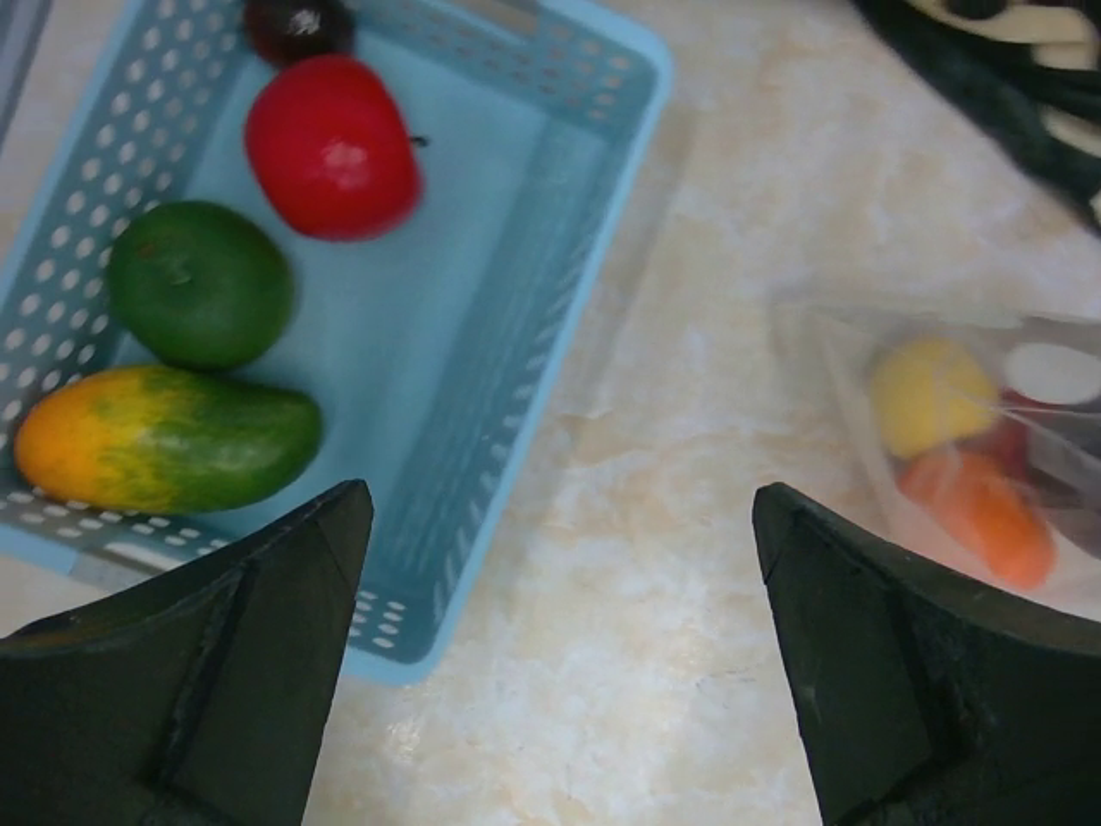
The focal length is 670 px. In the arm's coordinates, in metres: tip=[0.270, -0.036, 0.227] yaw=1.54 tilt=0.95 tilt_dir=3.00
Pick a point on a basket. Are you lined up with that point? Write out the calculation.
Basket: at (425, 339)
Spot straight below the gripper: (519, 483)
Gap right in the image ≈ -0.043 m
Gap up in the image ≈ 0.073 m
Image right, in the arm's axes = (cos(yaw), sin(yaw)) = (cos(1.54), sin(1.54)) = (0.031, 1.000)
Image up, in the arm's axes = (-sin(yaw), cos(yaw)) = (-1.000, 0.031)
Move = gap right · image right + gap up · image up = -0.043 · (0.031, 1.000) + 0.073 · (-1.000, 0.031) = (-0.074, -0.041) m
Target = tip + move = (0.270, -0.036) + (-0.074, -0.041) = (0.196, -0.077) m
Length of the move = √((-0.074)² + (-0.041)²) = 0.085 m
Lined up (within 0.02 m)? 0.085 ≥ 0.02, so no
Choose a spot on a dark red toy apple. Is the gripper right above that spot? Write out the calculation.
Dark red toy apple: at (327, 136)
Spot straight below the gripper: (519, 483)
Gap right in the image ≈ -0.079 m
Gap up in the image ≈ 0.142 m
Image right, in the arm's axes = (cos(yaw), sin(yaw)) = (cos(1.54), sin(1.54)) = (0.031, 1.000)
Image up, in the arm's axes = (-sin(yaw), cos(yaw)) = (-1.000, 0.031)
Move = gap right · image right + gap up · image up = -0.079 · (0.031, 1.000) + 0.142 · (-1.000, 0.031) = (-0.144, -0.075) m
Target = tip + move = (0.270, -0.036) + (-0.144, -0.075) = (0.126, -0.111) m
Length of the move = √((-0.144)² + (-0.075)²) = 0.162 m
Lined up (within 0.02 m)? 0.162 ≥ 0.02, so no
